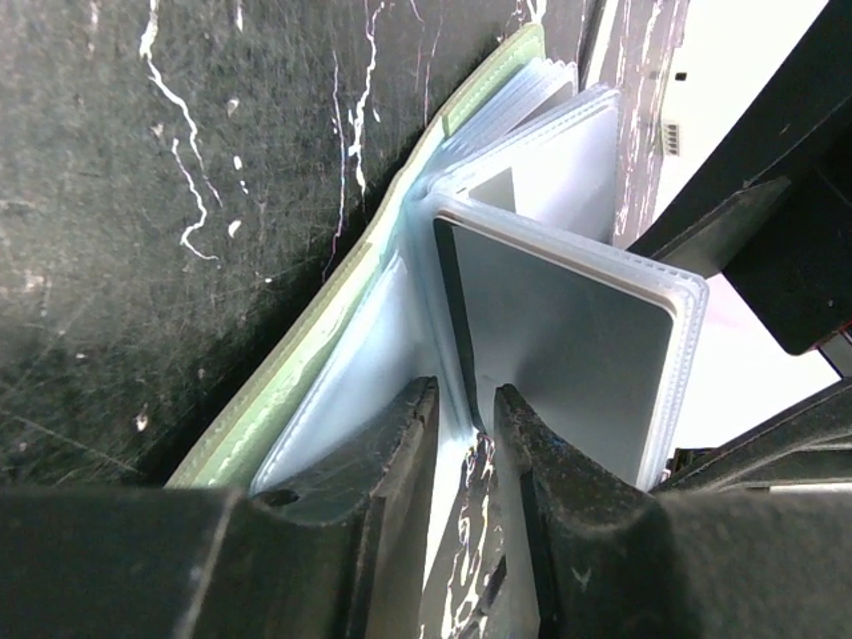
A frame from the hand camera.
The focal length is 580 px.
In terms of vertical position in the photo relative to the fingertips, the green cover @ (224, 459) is further down.
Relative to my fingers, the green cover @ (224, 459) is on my left.
